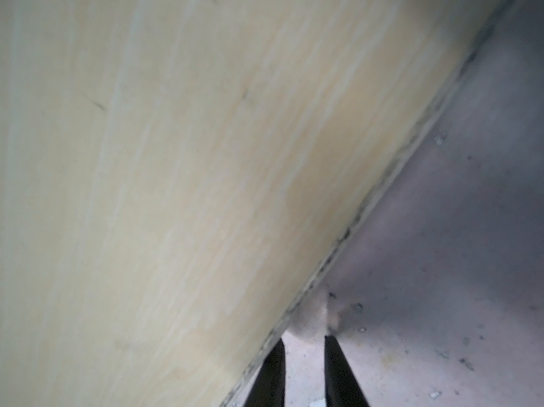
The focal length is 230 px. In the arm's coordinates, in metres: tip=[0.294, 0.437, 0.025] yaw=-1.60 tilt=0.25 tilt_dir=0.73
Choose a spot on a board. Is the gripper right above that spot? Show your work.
Board: pixel (143, 179)
Where the gripper would land: (303, 333)
Error right in the image ≈ -0.046 m
Error up in the image ≈ 0.065 m
Image right, in the arm's axes = (cos(yaw), sin(yaw)) = (cos(-1.60), sin(-1.60)) = (-0.029, -1.000)
Image up, in the arm's axes = (-sin(yaw), cos(yaw)) = (1.000, -0.029)
Move = error right * image right + error up * image up = -0.046 * (-0.029, -1.000) + 0.065 * (1.000, -0.029) = (0.066, 0.044) m
Goal = tip + move = (0.294, 0.437) + (0.066, 0.044) = (0.360, 0.481) m
Distance to move = sqrt(0.066^2 + 0.044^2) = 0.079 m
Lined up (within 0.02 m)? 0.079 >= 0.02, so no
